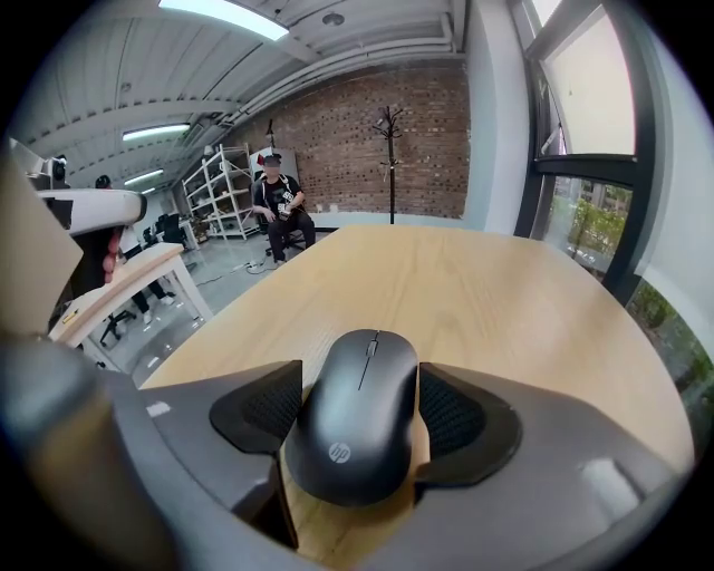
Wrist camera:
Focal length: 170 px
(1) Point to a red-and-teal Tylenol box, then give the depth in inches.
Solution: Red-and-teal Tylenol box not found.
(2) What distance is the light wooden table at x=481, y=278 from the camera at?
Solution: Approximately 7.9 inches.
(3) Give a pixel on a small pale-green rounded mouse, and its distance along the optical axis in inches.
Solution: No small pale-green rounded mouse in view.
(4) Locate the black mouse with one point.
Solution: x=358, y=429
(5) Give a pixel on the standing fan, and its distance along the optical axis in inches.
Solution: Not visible.
